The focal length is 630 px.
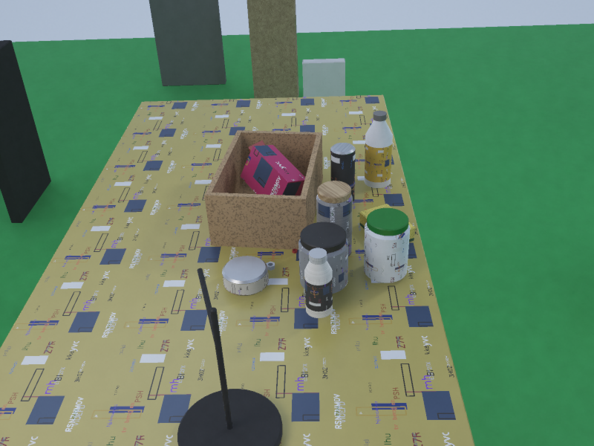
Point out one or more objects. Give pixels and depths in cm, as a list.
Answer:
- box (272, 172): 131.8 cm
- can (343, 164): 135.3 cm

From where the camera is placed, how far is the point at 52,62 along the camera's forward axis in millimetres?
5147

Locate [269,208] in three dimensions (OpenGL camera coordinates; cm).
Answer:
(-5.4, 2.8, -123.3)

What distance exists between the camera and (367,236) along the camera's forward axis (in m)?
1.15

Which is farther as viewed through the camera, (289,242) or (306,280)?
(289,242)

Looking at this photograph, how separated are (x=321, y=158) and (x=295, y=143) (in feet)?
0.23

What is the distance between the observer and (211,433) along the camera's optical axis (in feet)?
2.92

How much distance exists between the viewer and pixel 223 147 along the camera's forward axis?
168.3 centimetres

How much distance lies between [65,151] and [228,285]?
114.95 inches

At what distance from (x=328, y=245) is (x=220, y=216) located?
0.27 metres

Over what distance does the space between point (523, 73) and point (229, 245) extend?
3869 millimetres

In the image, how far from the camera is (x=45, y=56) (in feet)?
17.28

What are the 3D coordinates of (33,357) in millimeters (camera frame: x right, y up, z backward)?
(-436, -223, -1047)

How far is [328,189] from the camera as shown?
1.18m

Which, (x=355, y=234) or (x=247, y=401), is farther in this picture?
(x=355, y=234)

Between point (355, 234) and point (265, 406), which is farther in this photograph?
point (355, 234)

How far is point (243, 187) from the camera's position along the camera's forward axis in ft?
4.90

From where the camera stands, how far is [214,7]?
4.28 meters
